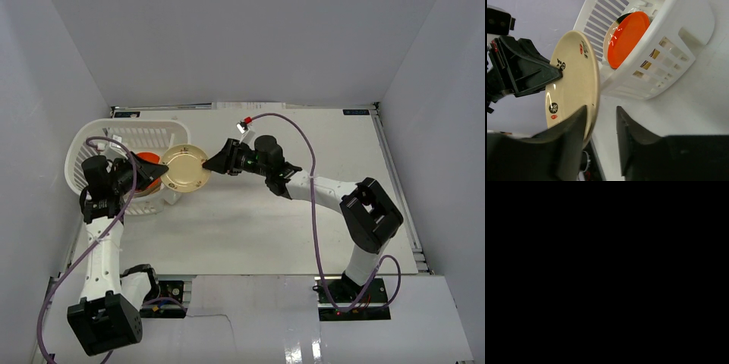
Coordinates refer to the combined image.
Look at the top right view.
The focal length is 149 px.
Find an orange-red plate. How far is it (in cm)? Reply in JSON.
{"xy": [628, 34], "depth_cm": 38.5}
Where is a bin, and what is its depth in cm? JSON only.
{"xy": [676, 42], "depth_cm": 23.4}
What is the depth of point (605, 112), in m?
0.51
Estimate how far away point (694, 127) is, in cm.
26.5
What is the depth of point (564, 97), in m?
0.23
